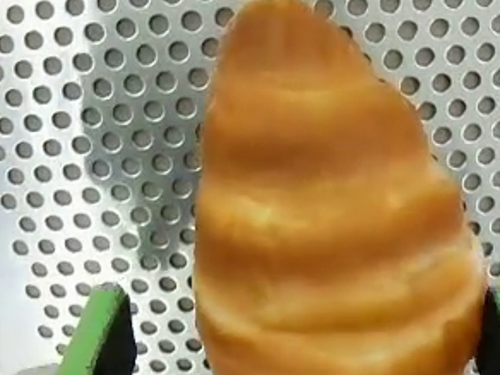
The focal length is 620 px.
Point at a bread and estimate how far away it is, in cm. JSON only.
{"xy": [341, 283], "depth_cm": 11.8}
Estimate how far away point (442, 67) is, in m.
0.15
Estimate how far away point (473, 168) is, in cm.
16.1
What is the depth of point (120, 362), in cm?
11.8
